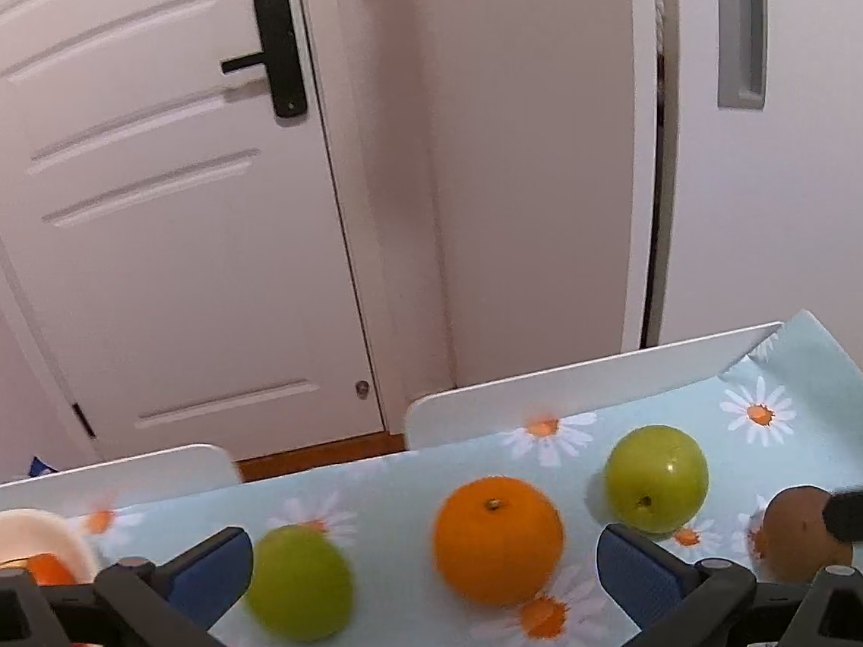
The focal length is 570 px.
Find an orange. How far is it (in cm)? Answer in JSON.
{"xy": [500, 538], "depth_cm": 23.5}
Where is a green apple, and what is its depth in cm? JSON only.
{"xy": [656, 476], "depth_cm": 25.1}
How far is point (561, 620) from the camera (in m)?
0.244
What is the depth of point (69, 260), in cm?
101.9
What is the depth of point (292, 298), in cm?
119.7
